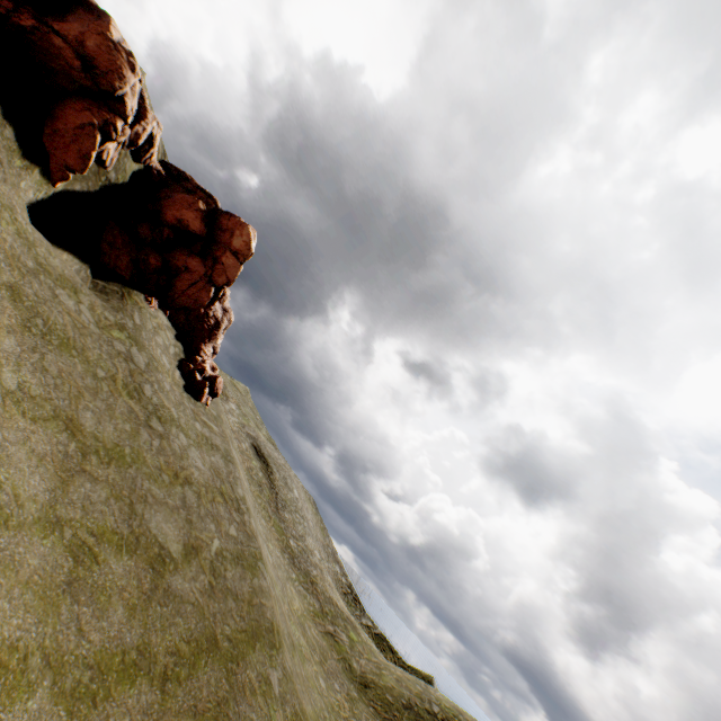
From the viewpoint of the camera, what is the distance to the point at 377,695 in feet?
86.2

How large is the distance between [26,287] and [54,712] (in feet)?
38.0

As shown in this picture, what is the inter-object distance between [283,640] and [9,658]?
12.8 m

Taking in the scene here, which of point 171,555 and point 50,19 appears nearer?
point 171,555

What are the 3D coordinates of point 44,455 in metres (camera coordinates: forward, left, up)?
(9.86, 8.64, -2.60)

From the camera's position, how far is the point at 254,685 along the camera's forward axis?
43.1 feet

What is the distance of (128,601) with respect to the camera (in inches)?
408

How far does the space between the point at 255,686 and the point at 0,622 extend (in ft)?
32.3

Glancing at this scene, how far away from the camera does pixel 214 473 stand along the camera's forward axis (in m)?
18.8

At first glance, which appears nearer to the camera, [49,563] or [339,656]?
[49,563]

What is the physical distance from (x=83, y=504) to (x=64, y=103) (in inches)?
616

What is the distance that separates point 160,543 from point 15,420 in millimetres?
6257

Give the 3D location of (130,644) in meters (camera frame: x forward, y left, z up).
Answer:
(9.72, 6.21, -7.67)

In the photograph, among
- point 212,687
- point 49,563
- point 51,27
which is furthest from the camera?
point 51,27

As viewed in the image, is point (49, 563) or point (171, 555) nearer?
point (49, 563)

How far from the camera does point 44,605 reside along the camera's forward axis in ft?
26.2

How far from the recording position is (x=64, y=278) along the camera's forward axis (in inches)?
567

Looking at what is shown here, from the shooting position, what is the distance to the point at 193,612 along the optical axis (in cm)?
1239

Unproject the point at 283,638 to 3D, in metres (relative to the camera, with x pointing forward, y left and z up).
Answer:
(16.95, 3.63, -13.06)

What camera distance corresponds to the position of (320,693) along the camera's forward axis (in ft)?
66.6

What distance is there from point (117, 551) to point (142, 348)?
1007 cm

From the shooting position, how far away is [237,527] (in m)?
17.9

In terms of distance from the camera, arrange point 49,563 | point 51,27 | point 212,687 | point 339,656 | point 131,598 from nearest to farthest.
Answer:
1. point 49,563
2. point 131,598
3. point 212,687
4. point 51,27
5. point 339,656
